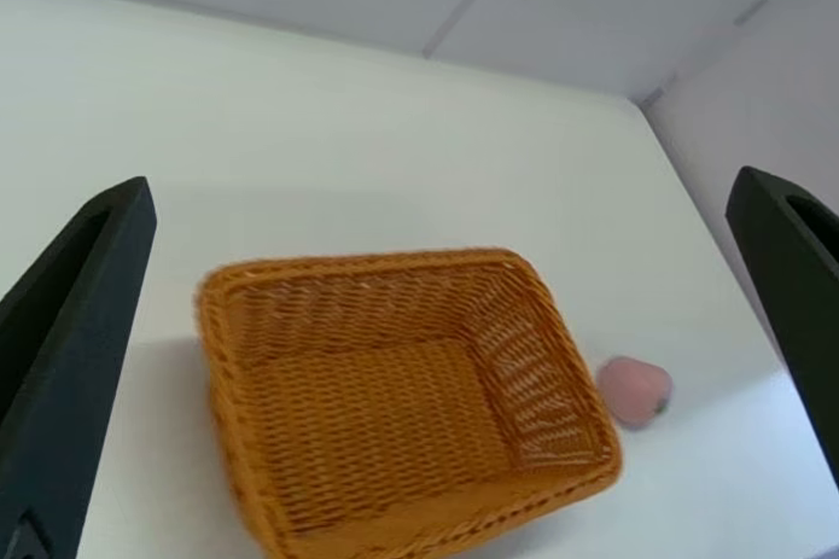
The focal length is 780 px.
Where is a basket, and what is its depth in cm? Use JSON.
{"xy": [413, 420], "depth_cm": 56.5}
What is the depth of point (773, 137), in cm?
95.5
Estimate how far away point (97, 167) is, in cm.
56.3
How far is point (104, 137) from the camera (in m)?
0.581
